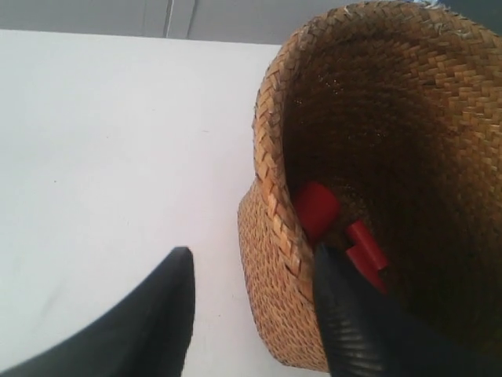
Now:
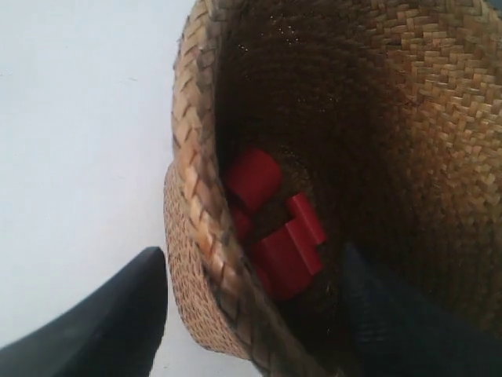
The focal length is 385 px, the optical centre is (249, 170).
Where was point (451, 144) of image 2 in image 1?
[495, 168]
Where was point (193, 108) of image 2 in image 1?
[269, 154]
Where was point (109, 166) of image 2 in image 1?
[190, 205]
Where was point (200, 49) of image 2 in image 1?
[270, 113]
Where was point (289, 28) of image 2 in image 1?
[335, 82]
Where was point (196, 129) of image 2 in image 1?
[272, 168]
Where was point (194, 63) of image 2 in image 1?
[267, 123]
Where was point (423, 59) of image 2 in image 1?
[458, 94]
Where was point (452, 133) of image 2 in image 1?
[495, 158]
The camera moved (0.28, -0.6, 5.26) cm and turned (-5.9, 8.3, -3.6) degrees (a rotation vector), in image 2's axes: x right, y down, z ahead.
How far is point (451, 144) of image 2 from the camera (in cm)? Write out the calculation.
Same point in image 1: (495, 168)
Lens distortion: small
Without the rotation = (495, 168) rotated by (5.9, -8.3, 3.6) degrees = (424, 143)
Parallax in x = 424 - 451 = -27 px
Pixels from centre = 424 - 249 = 175 px
Depth = (focal length * move right - pixels from centre * move ahead) / parallax = (385 * 0.28 - 175 * 5.26) / (-27) = (107.8 - 920.5) / (-27) = -812.7 / (-27) = 30.1 cm
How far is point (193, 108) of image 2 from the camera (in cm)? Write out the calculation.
Same point in image 1: (269, 154)
Lens distortion: small
Without the rotation = (269, 154) rotated by (5.9, -8.3, 3.6) degrees = (215, 113)
Parallax in x = 215 - 193 = 22 px
Pixels from centre = 215 - 249 = -34 px
Depth = (focal length * move right - pixels from centre * move ahead) / parallax = (385 * 0.28 - (-34) * 5.26) / 22 = (107.8 - (-178.84)) / 22 = 286.64 / 22 = 13.0 cm
